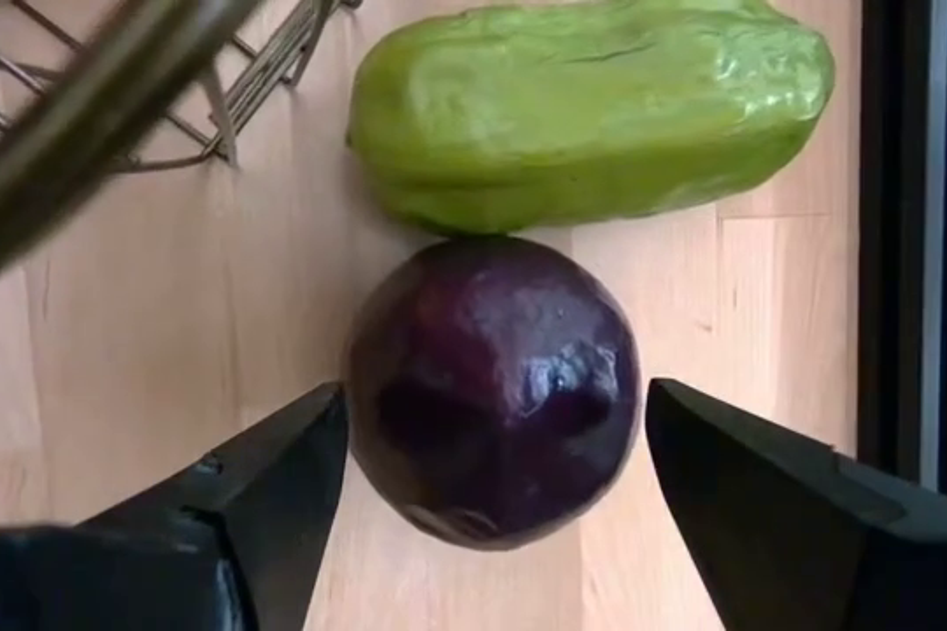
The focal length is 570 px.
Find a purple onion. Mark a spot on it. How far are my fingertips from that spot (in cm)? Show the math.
Where the fingertips would meet: pixel (493, 413), depth ≈ 10.9 cm
Purple onion: pixel (493, 389), depth ≈ 10.4 cm
Ahead = object depth - fingertip depth = 10.4 - 10.9 = -0.5 cm
Right of the fingertips ≈ 0.0 cm
Down from the fingertips ≈ -0.5 cm
Straight-line distance = sqrt(ahead^2 + right^2 + down^2) = sqrt((-0.5)^2 + 0.0^2 + (-0.5)^2) = 0.7 cm
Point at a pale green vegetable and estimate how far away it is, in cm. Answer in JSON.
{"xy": [593, 109], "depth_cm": 11.5}
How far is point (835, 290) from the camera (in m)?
0.186
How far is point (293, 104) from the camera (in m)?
0.148
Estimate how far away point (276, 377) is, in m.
0.153
